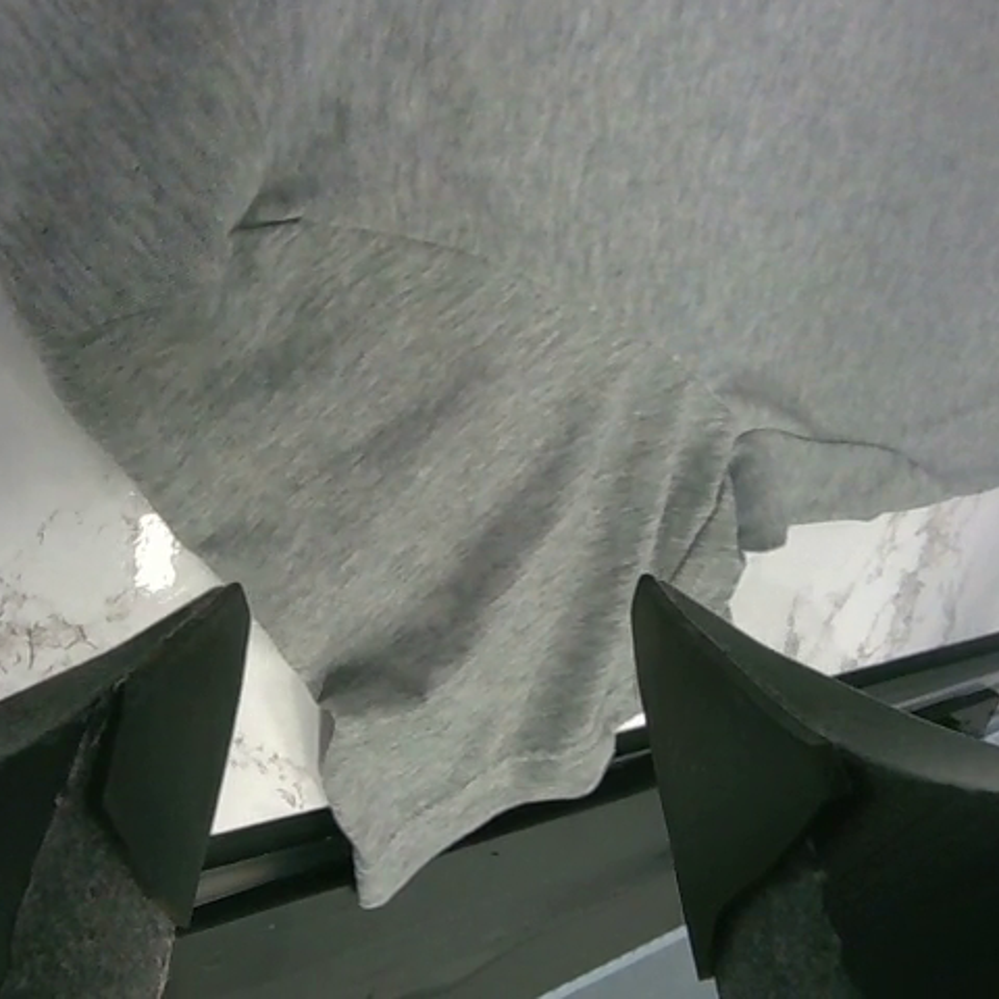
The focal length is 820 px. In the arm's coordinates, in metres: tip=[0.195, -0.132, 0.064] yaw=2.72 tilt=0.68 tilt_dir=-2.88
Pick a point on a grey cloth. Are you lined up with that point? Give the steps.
Grey cloth: pixel (471, 313)
Spot straight below the gripper: (300, 483)
Offset right in the image ~ 0.048 m
Offset up in the image ~ 0.035 m
Image right, in the arm's axes = (cos(yaw), sin(yaw)) = (cos(2.72), sin(2.72)) = (-0.912, 0.409)
Image up, in the arm's axes = (-sin(yaw), cos(yaw)) = (-0.409, -0.912)
Move = offset right * image right + offset up * image up = 0.048 * (-0.912, 0.409) + 0.035 * (-0.409, -0.912) = (-0.058, -0.012) m
New position = tip + move = (0.195, -0.132) + (-0.058, -0.012) = (0.137, -0.144) m
Distance to move = sqrt((-0.058)**2 + (-0.012)**2) = 0.059 m
Lined up (within 0.02 m)? 0.059 >= 0.02, so no
